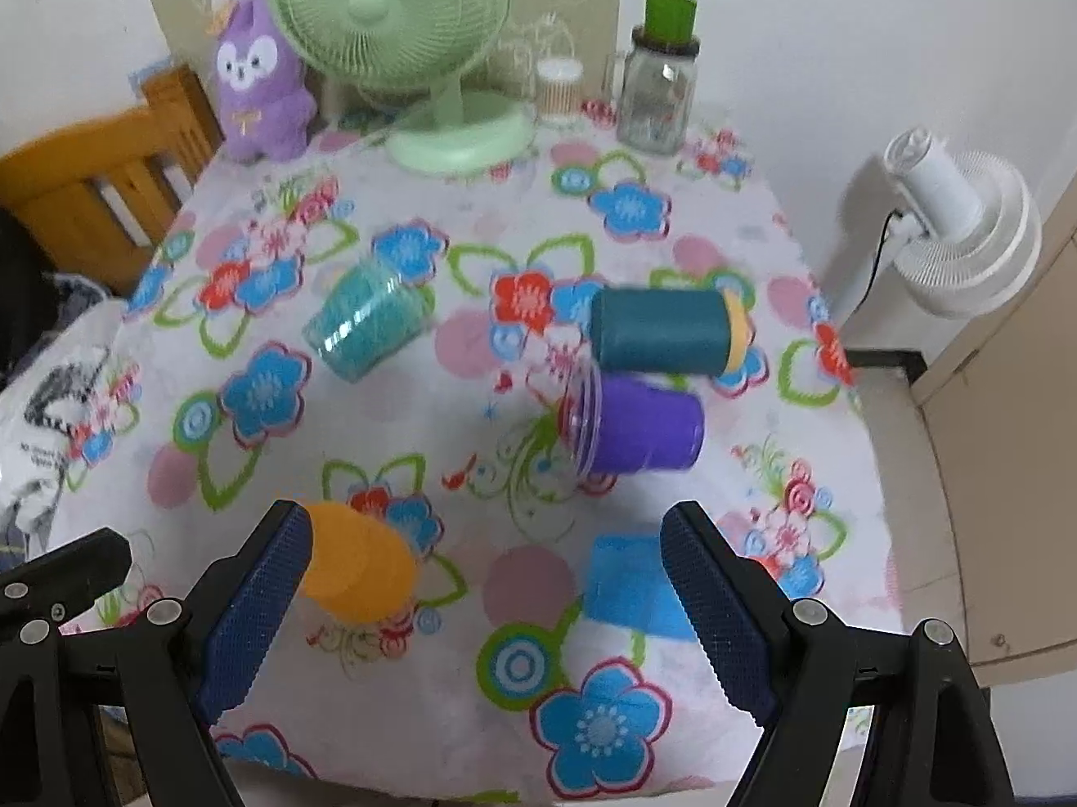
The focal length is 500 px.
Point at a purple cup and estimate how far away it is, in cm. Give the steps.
Location: (622, 423)
Edge pixels: (629, 374), (637, 471)
Span in the image = √((637 − 629)² + (471 − 374)²) = 97 px
Real span ≈ 5.9 cm
Depth = focal length × real span ÷ span in the image = 500 × 5.9 ÷ 97 = 30.4 cm
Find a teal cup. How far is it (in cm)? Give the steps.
Location: (368, 316)
Edge pixels: (324, 362), (402, 283)
Span in the image = √((402 − 324)² + (362 − 283)²) = 111 px
Real span ≈ 7.8 cm
Depth = focal length × real span ÷ span in the image = 500 × 7.8 ÷ 111 = 35.1 cm
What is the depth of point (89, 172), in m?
0.60
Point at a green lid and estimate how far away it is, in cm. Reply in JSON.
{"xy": [668, 14], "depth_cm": 37.5}
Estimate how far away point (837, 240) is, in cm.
75.7
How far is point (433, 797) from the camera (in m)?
0.23
